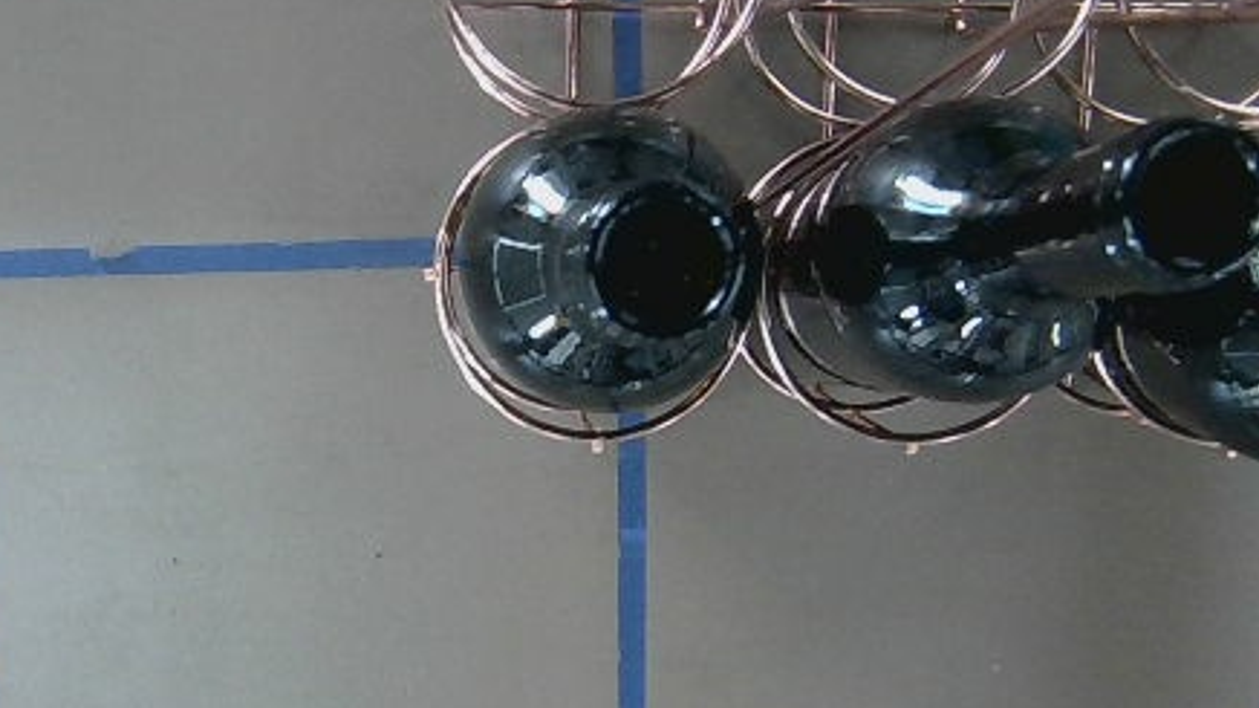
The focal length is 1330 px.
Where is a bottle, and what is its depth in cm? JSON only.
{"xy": [607, 264], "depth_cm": 21.6}
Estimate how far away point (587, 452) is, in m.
0.479
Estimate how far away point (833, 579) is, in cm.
48.6
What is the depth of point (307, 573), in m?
0.489
